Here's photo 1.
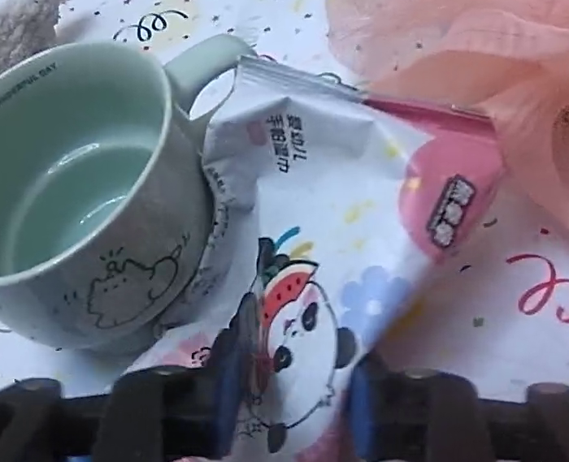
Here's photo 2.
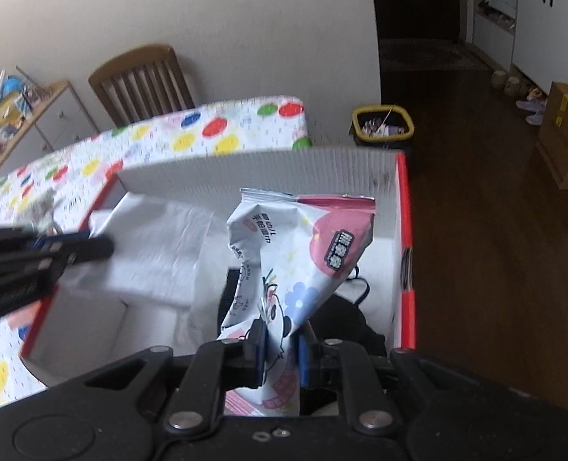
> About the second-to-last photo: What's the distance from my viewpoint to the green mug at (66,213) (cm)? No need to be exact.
I'd say 21cm.
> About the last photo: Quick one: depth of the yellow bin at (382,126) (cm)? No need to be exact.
I'd say 117cm.
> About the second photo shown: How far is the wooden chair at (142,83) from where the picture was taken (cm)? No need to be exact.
111cm from the camera.
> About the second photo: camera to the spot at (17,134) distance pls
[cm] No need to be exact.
It's roughly 84cm from the lens.
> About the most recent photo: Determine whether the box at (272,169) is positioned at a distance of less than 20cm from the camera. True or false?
False
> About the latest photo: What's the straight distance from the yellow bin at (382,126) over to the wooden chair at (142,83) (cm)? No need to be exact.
Roughly 96cm in a straight line.
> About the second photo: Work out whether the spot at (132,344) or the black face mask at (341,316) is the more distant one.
The spot at (132,344), I'd say.
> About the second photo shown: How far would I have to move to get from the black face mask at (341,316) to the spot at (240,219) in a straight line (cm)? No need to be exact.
13cm
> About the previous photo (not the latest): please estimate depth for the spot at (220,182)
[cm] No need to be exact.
16cm.
